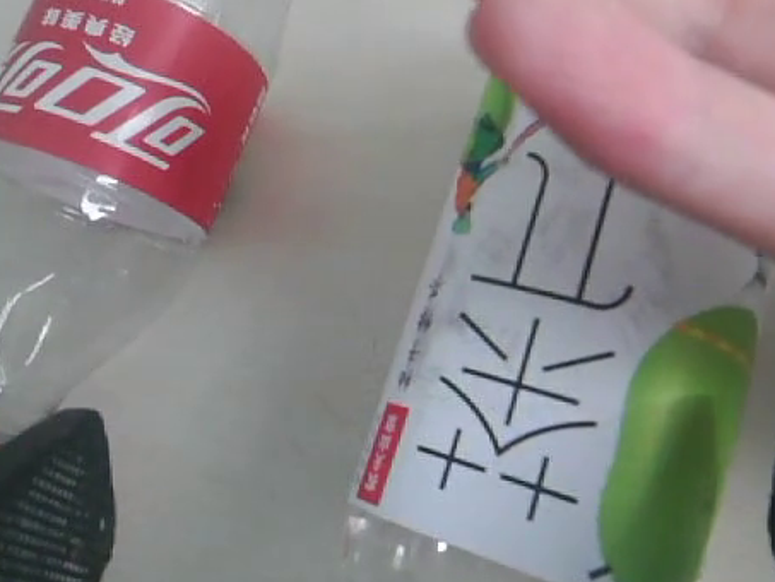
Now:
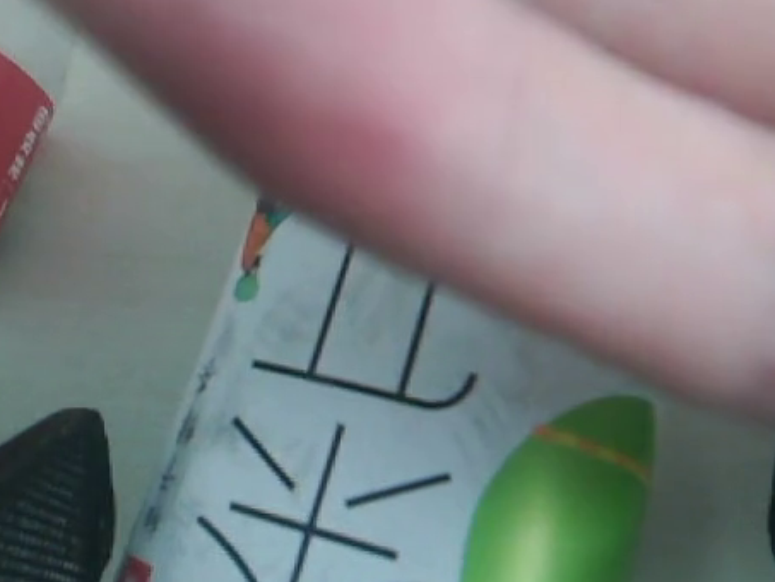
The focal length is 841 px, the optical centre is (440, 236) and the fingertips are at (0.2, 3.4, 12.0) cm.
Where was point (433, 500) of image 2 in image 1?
[603, 369]
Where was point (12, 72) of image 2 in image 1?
[247, 60]
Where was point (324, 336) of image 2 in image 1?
[522, 258]
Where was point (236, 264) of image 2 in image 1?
[450, 209]
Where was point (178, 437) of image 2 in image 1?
[418, 326]
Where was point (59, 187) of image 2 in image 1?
[269, 153]
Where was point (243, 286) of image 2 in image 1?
[459, 224]
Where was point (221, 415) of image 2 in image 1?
[451, 311]
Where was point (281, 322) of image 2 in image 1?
[491, 249]
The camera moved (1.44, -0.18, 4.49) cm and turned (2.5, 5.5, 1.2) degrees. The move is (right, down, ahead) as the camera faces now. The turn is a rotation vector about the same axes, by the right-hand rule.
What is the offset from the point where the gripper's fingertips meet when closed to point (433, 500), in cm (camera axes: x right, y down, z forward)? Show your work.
In image 1: (603, 369)
Lens distortion: small
Without the rotation = (603, 369) rotated by (-2.5, -5.5, -1.2) degrees = (525, 402)
Parallax in y = 402 − 500 = -98 px
Pixels from centre = 402 − 236 = 166 px
Depth = (focal length × move down − pixels from centre × move ahead) / parallax = (841 × (-0.18) − 166 × 4.49) / (-98) = (-151.38 − 745.34) / (-98) = -896.72 / (-98) = 9.2 cm
Right of the camera = (x − centre x) × depth / focal length = (433 − 440) × 9.2 / 841 = -0.1 cm
Down from the camera = (y − centre y) × depth / focal length = (500 − 236) × 9.2 / 841 = 2.9 cm
From the fingertips = (right, down, depth) − fingertips = (-0.1, 2.9, 9.2) − (0.2, 3.4, 12.0) = (-0.3, -0.5, -2.8) cm
Between the fingers? maybe
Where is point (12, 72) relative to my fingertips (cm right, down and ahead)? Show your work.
In image 1: (247, 60)
Lens distortion: small
Without the rotation = (247, 60) rotated by (-2.5, -5.5, -1.2) degrees = (158, 99)
Parallax in x = 158 − 12 = 146 px
Pixels from centre = 158 − 440 = -282 px
Depth = (focal length × move right − pixels from centre × move ahead) / parallax = (841 × 1.44 − (-282) × 4.49) / 146 = (1211.04 − (-1266.18)) / 146 = 2477.22 / 146 = 17.0 cm
Right of the camera ≈ -8.5 cm
Down from the camera ≈ -3.3 cm
From the fingertips = (right, down, depth) − fingertips = (-8.5, -3.3, 17.0) − (0.2, 3.4, 12.0) = (-8.7, -6.7, 5.0) cm
Between the fingers? no
